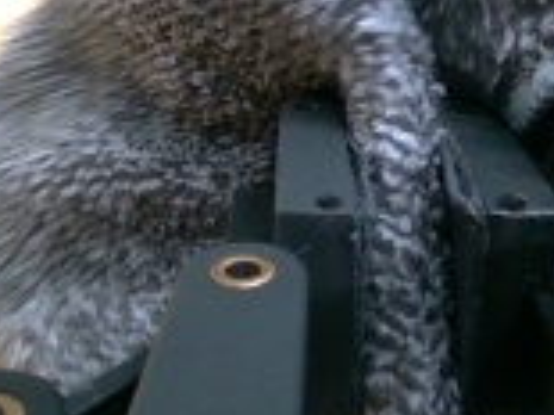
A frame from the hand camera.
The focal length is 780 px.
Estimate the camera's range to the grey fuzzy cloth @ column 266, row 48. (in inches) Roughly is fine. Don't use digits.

Four inches.

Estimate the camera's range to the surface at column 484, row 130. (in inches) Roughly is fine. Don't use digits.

Four inches.

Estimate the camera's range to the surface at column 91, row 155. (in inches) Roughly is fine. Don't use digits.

Five inches.

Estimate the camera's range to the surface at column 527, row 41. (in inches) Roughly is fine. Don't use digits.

Four inches.

